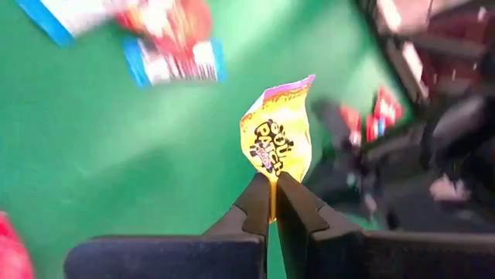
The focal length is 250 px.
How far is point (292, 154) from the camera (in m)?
0.105
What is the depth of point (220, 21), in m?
0.278
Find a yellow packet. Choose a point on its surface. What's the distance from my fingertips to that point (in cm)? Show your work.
Where the fingertips would meet: at (272, 185), depth ~ 11.0 cm
Yellow packet: at (280, 139), depth ~ 10.3 cm
Forward = object depth - fingertip depth = 10.3 - 11.0 = -0.7 cm
Right of the fingertips ~ 0.3 cm
Down from the fingertips ~ -2.0 cm
Distance = sqrt(forward**2 + right**2 + down**2) = sqrt((-0.7)**2 + 0.3**2 + (-2.0)**2) = 2.1 cm
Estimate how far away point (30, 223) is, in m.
0.160
